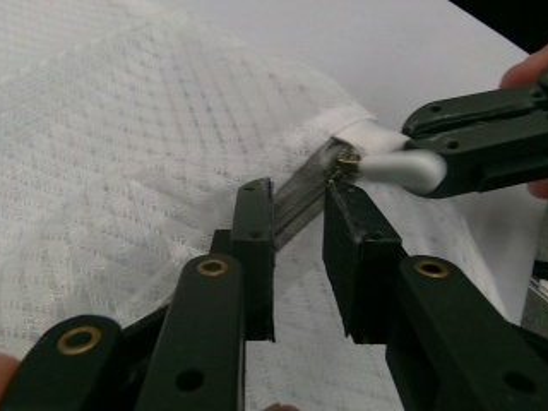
I need the actual distance from the point at column 447, row 129 to the point at column 406, row 108, not the on-screen one. Answer in m.
0.121 m

Say whether the point at column 43, row 26 is located less than 0.07 m from the camera that shot this. Answer yes or no.
No

Need depth of the point at column 285, row 165 from the camera. Answer in m.
0.101 m

Compute the depth of the point at column 447, row 129 in camera coordinates. Answer in m.
0.112 m

Give me the range from the camera to the point at column 488, row 281. Answer in m.
0.174 m

